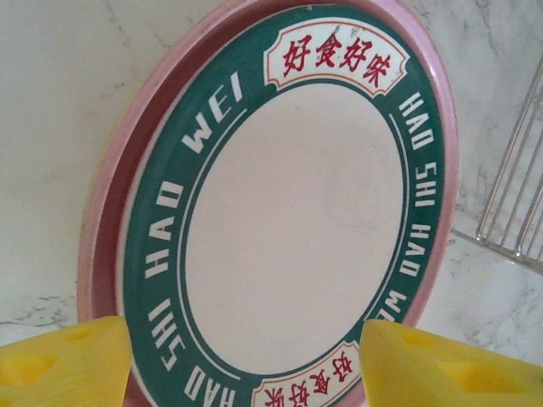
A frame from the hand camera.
The lateral offset of the speckled plate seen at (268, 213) from the gripper fingertips is 0.9 centimeters right.
The speckled plate lies ahead of the gripper tips, along the gripper axis, by 7.2 centimeters.
